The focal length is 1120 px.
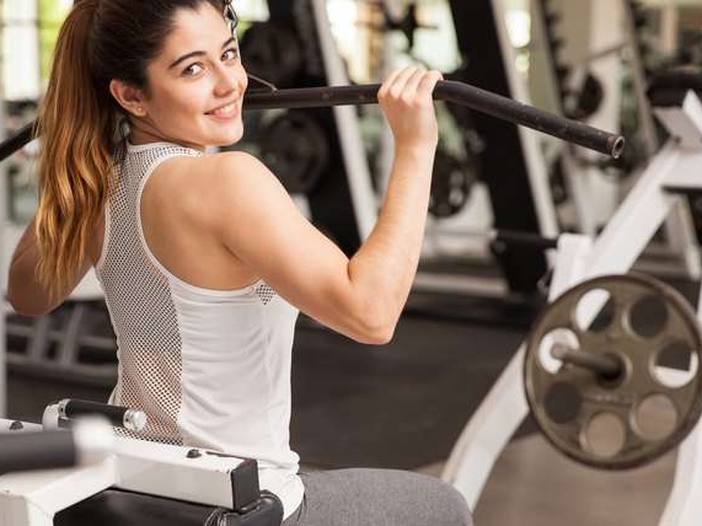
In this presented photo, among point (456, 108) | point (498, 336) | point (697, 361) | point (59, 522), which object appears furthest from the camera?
point (456, 108)

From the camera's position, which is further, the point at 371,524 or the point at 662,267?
the point at 662,267

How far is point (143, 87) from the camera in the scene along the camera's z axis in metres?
1.37

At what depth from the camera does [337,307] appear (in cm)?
122

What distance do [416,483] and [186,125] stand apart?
544 mm

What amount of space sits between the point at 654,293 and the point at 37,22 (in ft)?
14.9

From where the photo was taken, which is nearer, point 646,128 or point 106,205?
point 106,205

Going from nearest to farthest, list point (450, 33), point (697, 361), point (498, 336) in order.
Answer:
point (697, 361), point (498, 336), point (450, 33)

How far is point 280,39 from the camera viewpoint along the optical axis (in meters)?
6.02

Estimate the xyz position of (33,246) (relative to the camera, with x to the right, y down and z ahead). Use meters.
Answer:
(-0.44, -0.02, 1.56)

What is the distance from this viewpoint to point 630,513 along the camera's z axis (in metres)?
3.04

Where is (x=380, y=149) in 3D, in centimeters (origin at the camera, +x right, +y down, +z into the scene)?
(21, -80, 793)

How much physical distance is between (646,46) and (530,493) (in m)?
5.31

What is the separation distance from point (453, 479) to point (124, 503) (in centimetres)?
159

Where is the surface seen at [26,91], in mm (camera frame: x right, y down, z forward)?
(-1820, -962, 6249)

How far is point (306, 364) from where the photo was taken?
493 centimetres

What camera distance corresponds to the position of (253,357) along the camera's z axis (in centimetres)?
134

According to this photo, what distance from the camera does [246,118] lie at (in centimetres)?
665

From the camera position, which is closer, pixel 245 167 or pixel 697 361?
pixel 245 167

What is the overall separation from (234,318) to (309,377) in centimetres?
335

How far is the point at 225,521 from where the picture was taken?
1.15m

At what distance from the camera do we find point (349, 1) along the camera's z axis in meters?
7.87

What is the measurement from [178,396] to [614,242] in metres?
1.69
